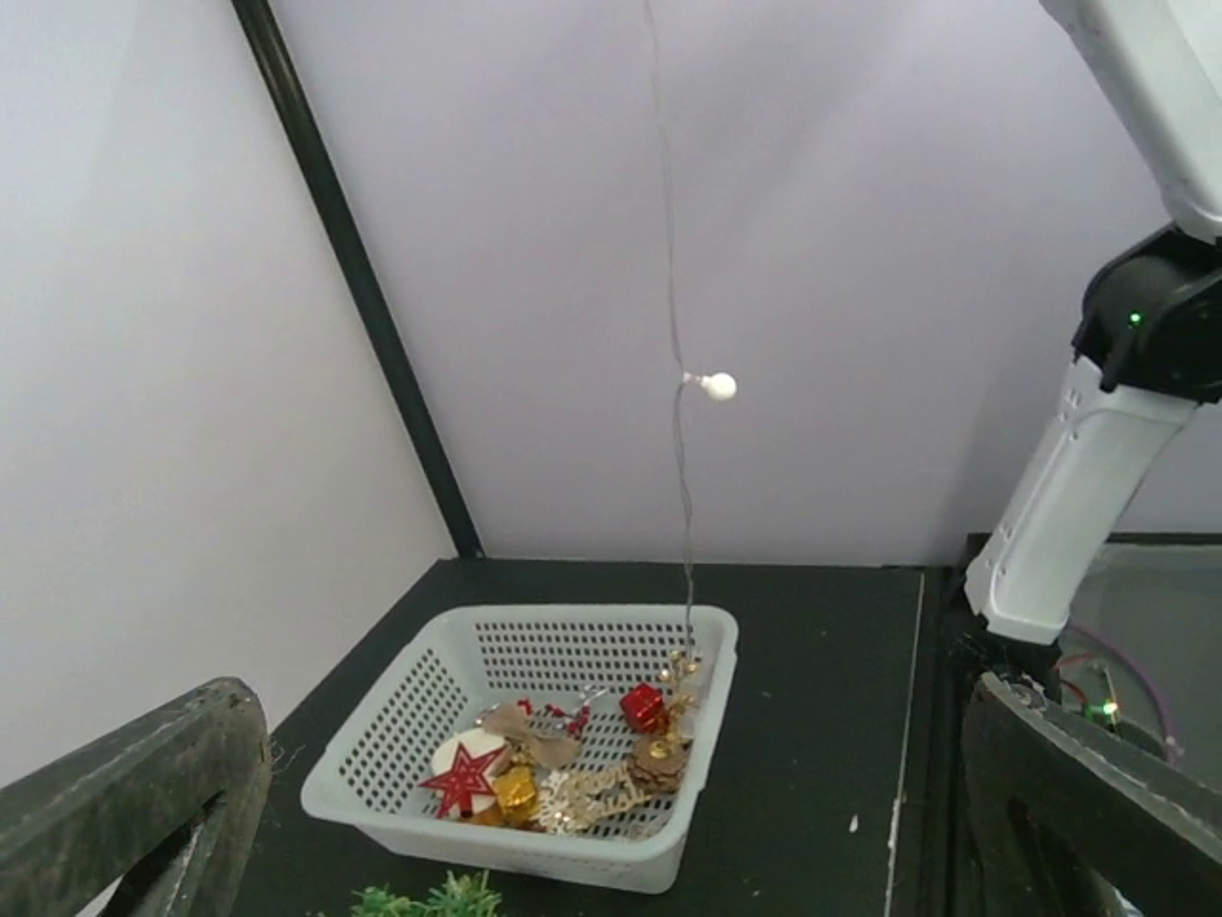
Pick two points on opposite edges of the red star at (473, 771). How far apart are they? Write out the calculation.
Actual span ~ 7.0 cm
Edges: (441, 806), (495, 749)
Span in pixels = sqrt((495 - 441)**2 + (806 - 749)**2) = 79 px
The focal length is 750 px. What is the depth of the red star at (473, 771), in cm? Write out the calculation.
Depth = focal length * actual span / span in pixels = 750 * 7.0 / 79 = 66.5 cm
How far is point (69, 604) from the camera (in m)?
0.697
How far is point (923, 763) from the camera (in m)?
0.624
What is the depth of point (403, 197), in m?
0.946
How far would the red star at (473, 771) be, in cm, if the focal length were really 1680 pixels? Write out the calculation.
Depth = focal length * actual span / span in pixels = 1680 * 7.0 / 79 = 148.9 cm
